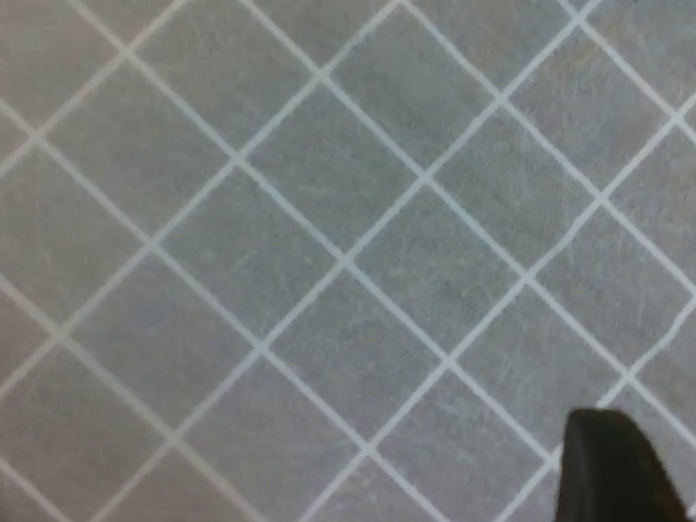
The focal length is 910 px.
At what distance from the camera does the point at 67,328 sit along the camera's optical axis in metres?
0.281

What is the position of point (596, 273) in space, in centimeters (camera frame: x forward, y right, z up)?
(30.5, 8.4, -0.4)

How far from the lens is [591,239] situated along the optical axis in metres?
0.306

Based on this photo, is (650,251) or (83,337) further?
(650,251)

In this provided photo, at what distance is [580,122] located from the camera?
30.6 cm

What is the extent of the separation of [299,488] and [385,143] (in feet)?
0.374

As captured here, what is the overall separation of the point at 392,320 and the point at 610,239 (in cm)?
8.0

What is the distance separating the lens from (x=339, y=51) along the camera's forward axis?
296 mm

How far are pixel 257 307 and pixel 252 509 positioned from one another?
63mm

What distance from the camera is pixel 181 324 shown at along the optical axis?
0.286m

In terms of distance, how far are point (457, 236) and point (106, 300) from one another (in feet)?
0.373

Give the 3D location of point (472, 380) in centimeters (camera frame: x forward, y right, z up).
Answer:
(29.9, 4.1, -3.9)

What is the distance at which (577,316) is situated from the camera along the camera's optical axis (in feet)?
0.997

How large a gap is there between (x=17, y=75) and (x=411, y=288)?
14.0cm

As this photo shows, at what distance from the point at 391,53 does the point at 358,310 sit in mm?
85

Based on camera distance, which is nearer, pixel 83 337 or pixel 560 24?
pixel 83 337

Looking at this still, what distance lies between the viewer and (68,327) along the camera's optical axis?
28.1 cm

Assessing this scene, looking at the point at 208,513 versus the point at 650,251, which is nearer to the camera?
the point at 208,513

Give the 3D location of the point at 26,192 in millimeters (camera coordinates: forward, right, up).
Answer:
(281, -99, 21)

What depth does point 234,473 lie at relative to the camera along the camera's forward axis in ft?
0.942

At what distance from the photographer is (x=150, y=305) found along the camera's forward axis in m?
0.285
